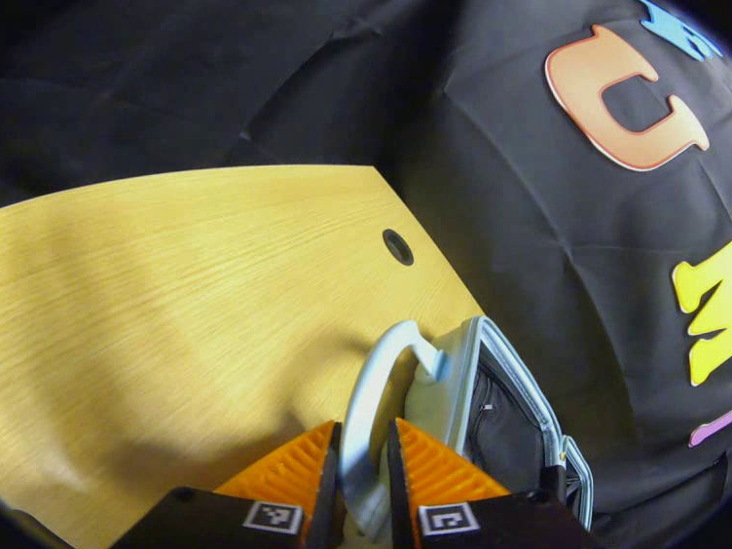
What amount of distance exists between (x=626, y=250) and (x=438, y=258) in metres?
0.318

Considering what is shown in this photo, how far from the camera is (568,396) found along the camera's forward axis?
0.470 m

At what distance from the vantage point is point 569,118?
35.0 cm

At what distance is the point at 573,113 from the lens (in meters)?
0.344

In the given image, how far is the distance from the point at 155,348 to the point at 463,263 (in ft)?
1.501

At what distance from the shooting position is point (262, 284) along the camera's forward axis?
17.5cm

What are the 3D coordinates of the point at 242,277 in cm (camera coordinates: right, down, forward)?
(-7.0, 0.1, 16.7)

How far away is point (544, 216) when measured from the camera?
412mm

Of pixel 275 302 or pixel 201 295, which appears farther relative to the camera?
pixel 275 302

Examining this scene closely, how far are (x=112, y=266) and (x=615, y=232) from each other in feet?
1.882

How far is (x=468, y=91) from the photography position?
39.4 centimetres

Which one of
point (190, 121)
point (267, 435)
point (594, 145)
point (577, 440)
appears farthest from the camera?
point (577, 440)

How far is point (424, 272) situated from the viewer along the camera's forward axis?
0.381 metres

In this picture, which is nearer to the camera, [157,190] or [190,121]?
[157,190]

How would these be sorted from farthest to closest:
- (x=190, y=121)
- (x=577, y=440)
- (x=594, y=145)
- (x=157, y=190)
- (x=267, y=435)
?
(x=577, y=440), (x=190, y=121), (x=594, y=145), (x=157, y=190), (x=267, y=435)

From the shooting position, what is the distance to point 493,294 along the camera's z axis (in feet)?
1.580

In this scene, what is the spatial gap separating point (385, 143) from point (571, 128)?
308mm

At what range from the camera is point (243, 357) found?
139mm

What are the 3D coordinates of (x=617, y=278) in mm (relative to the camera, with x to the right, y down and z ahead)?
(405, 0, 384)

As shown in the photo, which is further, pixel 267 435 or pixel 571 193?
pixel 571 193

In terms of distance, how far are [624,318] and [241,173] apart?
58.6cm

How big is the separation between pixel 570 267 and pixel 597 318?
0.116 metres

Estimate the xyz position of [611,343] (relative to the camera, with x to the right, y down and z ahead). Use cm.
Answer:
(43.0, 12.9, 40.8)
